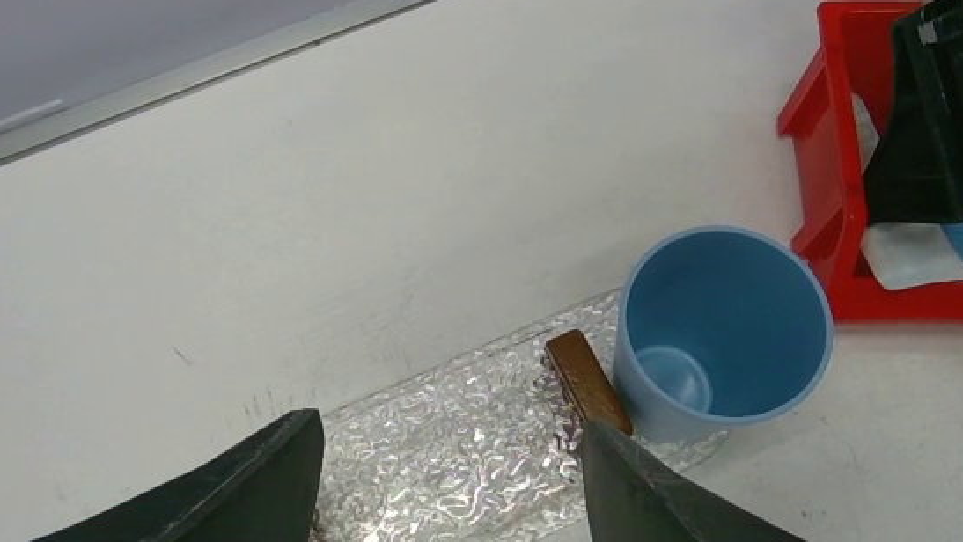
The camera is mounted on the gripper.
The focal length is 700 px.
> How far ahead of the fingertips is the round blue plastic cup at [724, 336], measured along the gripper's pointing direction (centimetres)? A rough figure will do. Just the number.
16
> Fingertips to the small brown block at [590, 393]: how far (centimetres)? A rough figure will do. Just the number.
19
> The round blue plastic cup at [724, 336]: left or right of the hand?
right
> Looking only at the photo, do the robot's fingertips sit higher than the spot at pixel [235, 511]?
yes
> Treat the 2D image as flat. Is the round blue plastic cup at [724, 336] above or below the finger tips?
above
